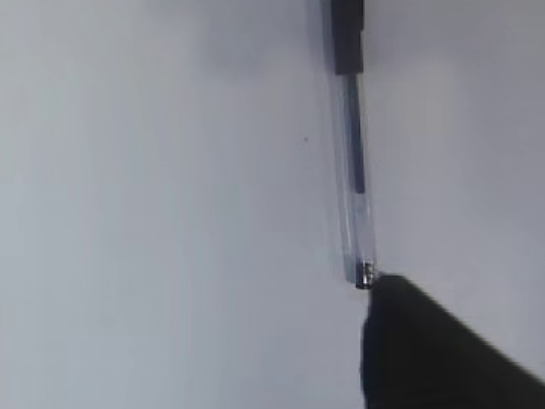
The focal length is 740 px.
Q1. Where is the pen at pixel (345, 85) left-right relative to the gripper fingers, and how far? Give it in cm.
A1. It's 6.6 cm to the right.

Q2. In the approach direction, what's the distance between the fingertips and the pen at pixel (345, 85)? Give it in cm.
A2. 17.3 cm from the fingertips.

